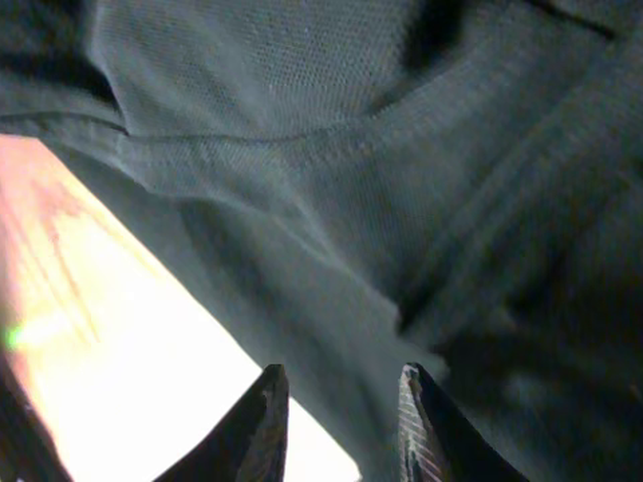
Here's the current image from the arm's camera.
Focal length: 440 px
[INFO] further back: the spot at [295, 177] or the spot at [11, 297]: the spot at [11, 297]
[INFO] proximity winner the spot at [259, 358] vs the spot at [438, 226]: the spot at [438, 226]
[INFO] distance between the spot at [231, 71] and the spot at [259, 358]: 9.0 cm
